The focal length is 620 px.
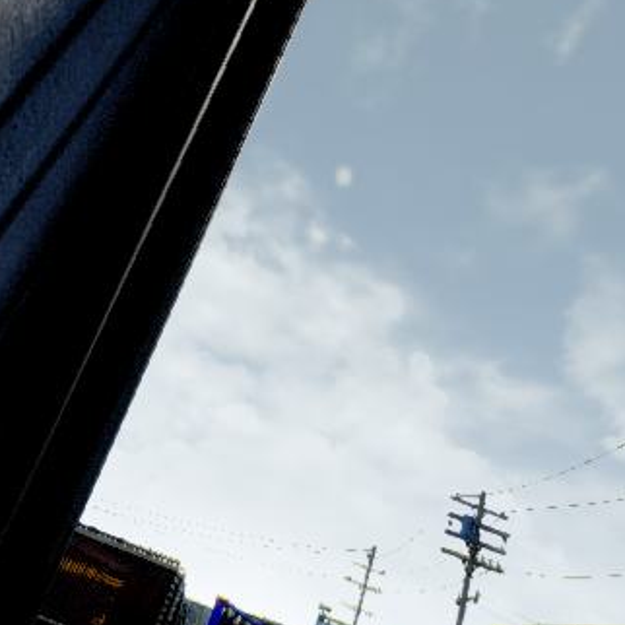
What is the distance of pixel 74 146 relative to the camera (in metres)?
2.44

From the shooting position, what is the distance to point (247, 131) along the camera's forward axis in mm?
3541

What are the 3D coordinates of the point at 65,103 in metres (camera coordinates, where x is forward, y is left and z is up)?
(2.25, 0.92, 0.78)

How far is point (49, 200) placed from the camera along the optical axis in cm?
240

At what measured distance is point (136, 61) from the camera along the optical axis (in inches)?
106

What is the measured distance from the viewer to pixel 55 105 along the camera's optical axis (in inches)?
86.3

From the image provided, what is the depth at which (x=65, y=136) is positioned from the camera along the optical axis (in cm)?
234

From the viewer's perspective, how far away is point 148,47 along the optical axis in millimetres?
2752

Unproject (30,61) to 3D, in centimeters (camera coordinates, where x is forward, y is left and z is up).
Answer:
(195, 91, 81)

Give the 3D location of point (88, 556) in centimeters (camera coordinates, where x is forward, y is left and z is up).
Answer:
(1136, 405, -435)

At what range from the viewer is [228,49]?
3489mm

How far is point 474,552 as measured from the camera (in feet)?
77.1
